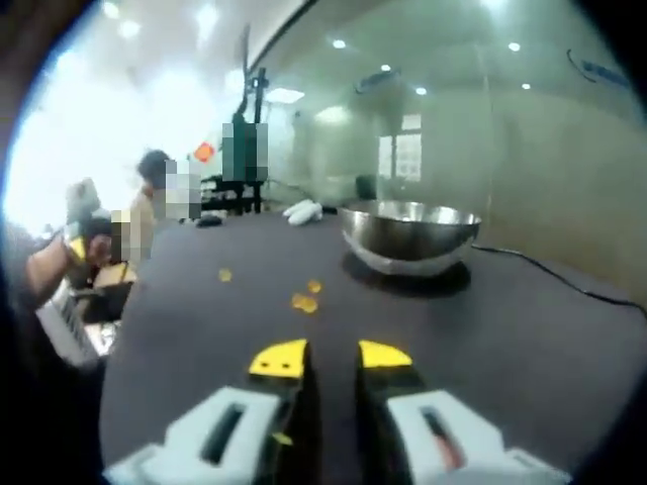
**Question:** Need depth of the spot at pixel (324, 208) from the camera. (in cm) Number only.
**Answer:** 80.9

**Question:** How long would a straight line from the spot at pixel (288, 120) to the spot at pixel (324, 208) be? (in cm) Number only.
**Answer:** 81.4

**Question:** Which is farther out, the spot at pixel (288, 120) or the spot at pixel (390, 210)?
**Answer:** spot at pixel (288, 120)

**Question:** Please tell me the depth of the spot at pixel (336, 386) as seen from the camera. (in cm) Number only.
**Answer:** 12.1

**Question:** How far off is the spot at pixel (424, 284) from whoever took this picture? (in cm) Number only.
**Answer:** 26.0

